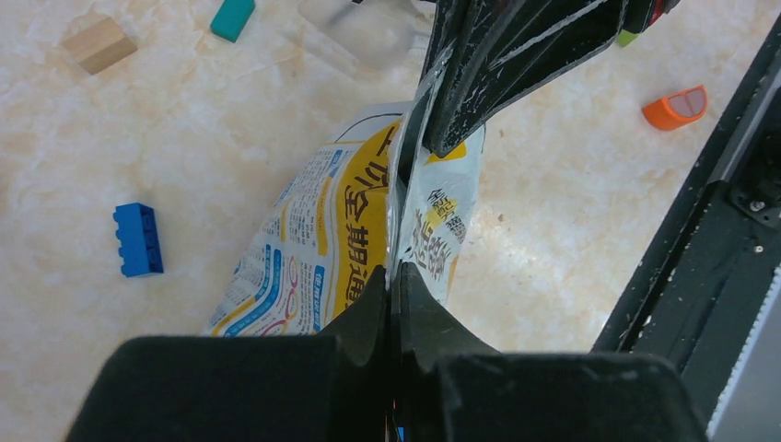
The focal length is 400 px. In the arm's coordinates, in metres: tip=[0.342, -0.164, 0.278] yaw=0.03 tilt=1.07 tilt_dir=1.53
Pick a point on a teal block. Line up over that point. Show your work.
Teal block: pixel (231, 25)
Going straight down, the gripper lands at: (365, 289)
Error right in the image ≈ -0.142 m
Error up in the image ≈ 0.267 m
Image right, in the arm's axes = (cos(yaw), sin(yaw)) = (cos(0.03), sin(0.03)) = (1.000, 0.030)
Image up, in the arm's axes = (-sin(yaw), cos(yaw)) = (-0.030, 1.000)
Move = error right × image right + error up × image up = -0.142 × (1.000, 0.030) + 0.267 × (-0.030, 1.000) = (-0.150, 0.263) m
New position = tip + move = (0.342, -0.164) + (-0.150, 0.263) = (0.192, 0.099) m
Distance to move = √((-0.150)² + 0.263²) = 0.303 m
Lined up before the move (within 0.02 m)? 0.303 ≥ 0.02, so no
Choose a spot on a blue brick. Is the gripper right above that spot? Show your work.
Blue brick: pixel (134, 215)
Going straight down, the gripper lands at: (365, 289)
Error right in the image ≈ -0.205 m
Error up in the image ≈ 0.061 m
Image right, in the arm's axes = (cos(yaw), sin(yaw)) = (cos(0.03), sin(0.03)) = (1.000, 0.030)
Image up, in the arm's axes = (-sin(yaw), cos(yaw)) = (-0.030, 1.000)
Move = error right × image right + error up × image up = -0.205 × (1.000, 0.030) + 0.061 × (-0.030, 1.000) = (-0.207, 0.055) m
New position = tip + move = (0.342, -0.164) + (-0.207, 0.055) = (0.135, -0.109) m
Distance to move = √((-0.207)² + 0.055²) = 0.214 m
Lined up (within 0.02 m)? 0.214 ≥ 0.02, so no
